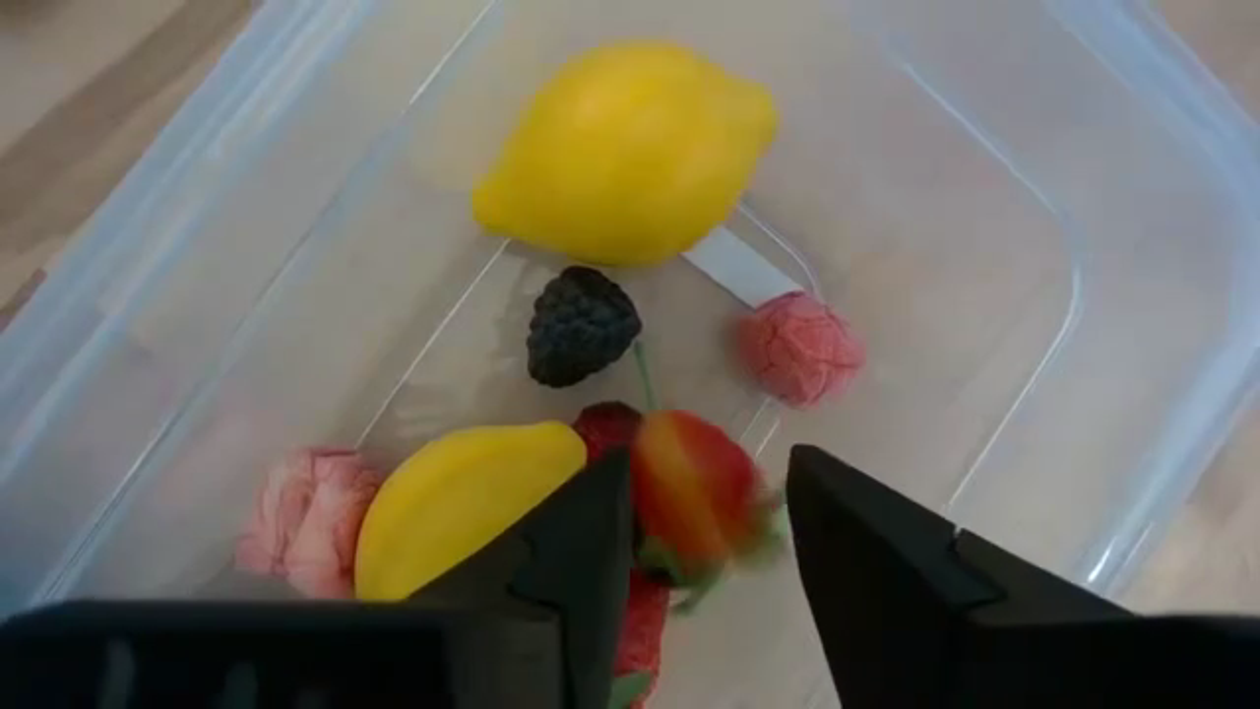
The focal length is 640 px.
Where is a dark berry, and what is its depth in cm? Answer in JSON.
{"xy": [585, 325], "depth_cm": 13.7}
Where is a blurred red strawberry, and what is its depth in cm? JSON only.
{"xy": [693, 495], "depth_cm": 11.2}
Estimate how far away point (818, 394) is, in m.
0.141
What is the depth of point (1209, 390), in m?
0.195
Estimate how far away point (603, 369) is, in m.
0.156
